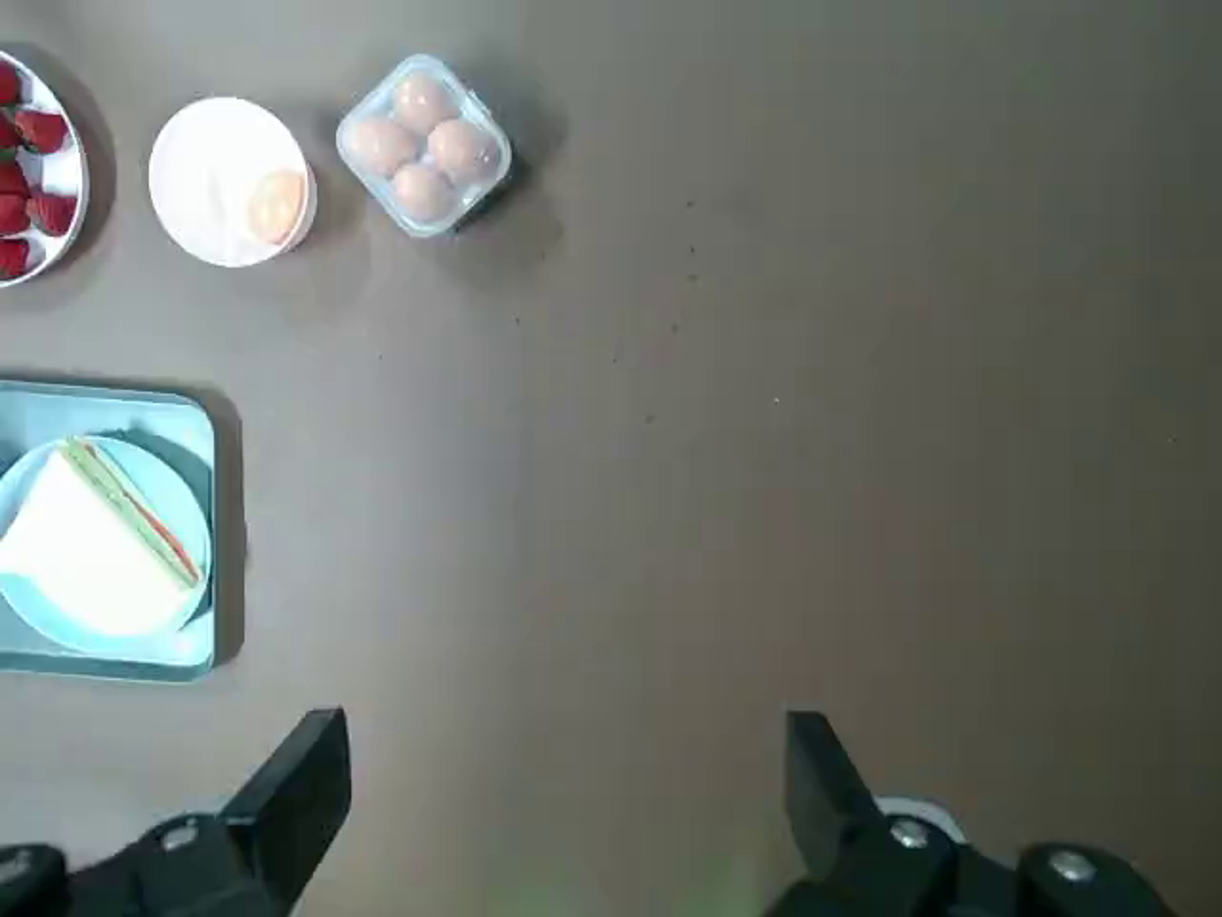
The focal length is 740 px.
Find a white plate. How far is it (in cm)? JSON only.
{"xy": [214, 151], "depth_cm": 56.2}
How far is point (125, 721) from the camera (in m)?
0.653
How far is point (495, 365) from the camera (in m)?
0.600
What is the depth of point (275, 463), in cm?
61.6
